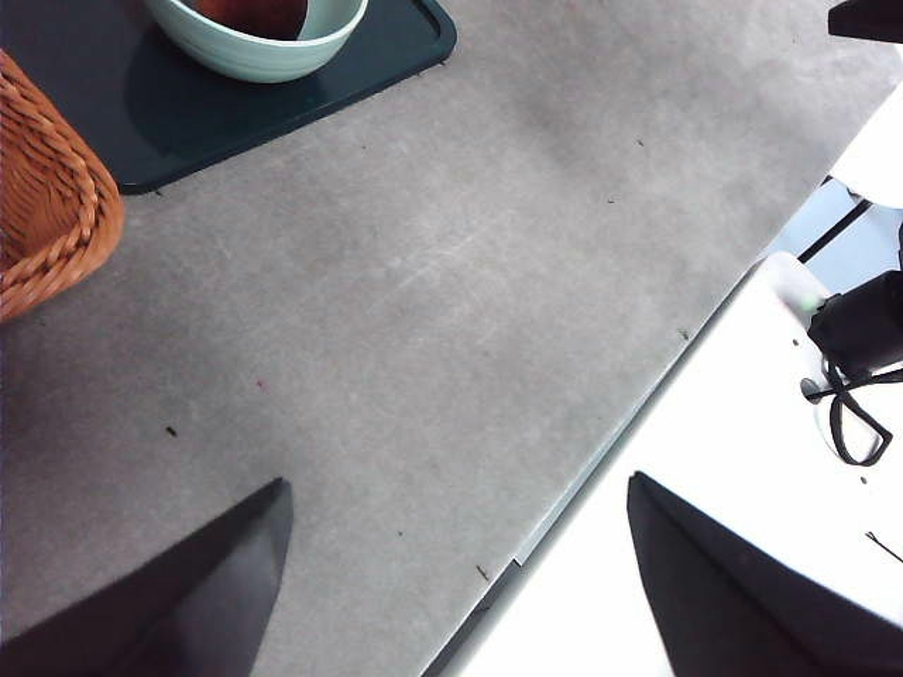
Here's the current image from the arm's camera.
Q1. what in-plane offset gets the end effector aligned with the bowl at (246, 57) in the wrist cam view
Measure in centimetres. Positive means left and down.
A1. [10.9, -9.0]

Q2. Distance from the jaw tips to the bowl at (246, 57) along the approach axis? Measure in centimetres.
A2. 24.5

